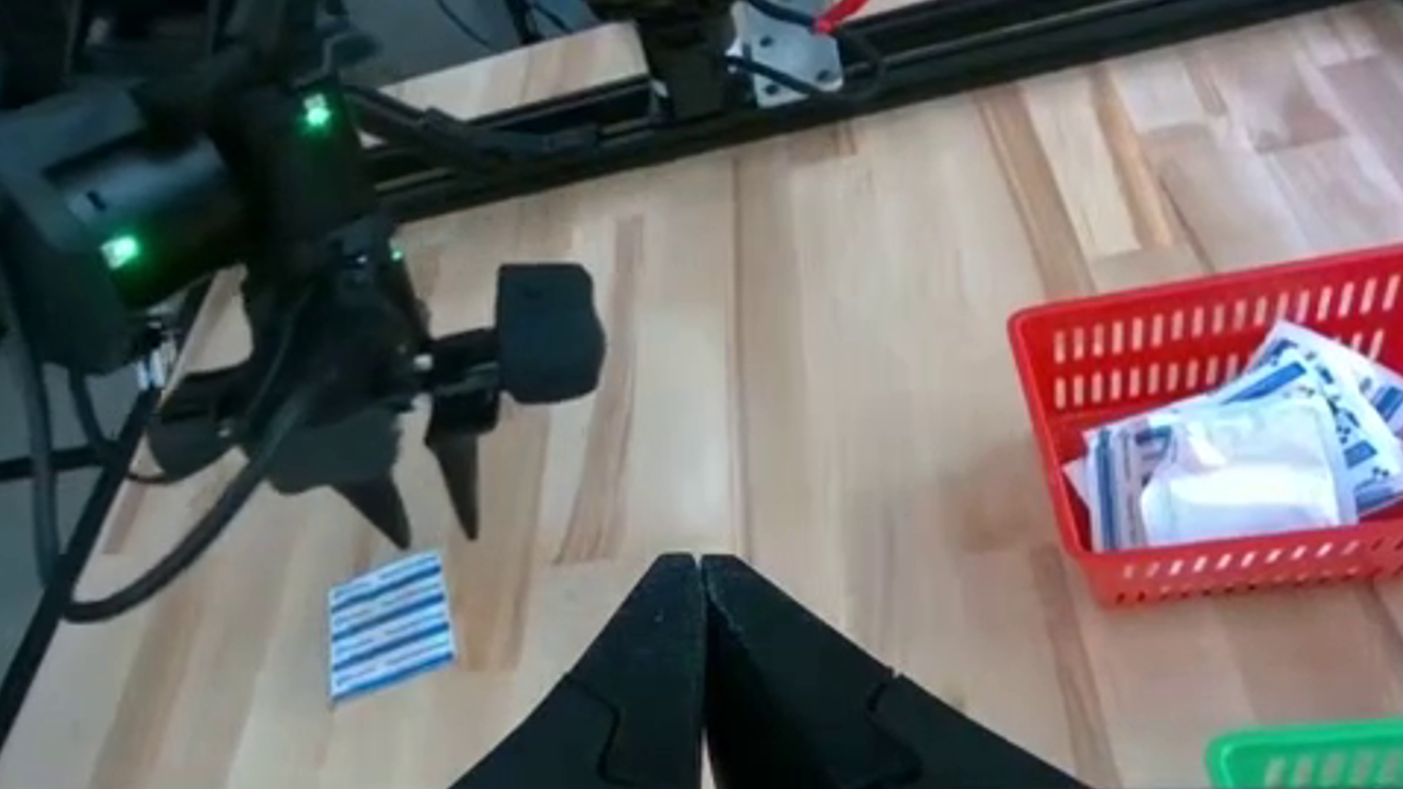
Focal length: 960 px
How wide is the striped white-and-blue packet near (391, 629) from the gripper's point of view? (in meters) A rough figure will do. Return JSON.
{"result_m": 0.06}
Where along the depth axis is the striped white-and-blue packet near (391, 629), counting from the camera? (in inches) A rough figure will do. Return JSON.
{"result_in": 17}
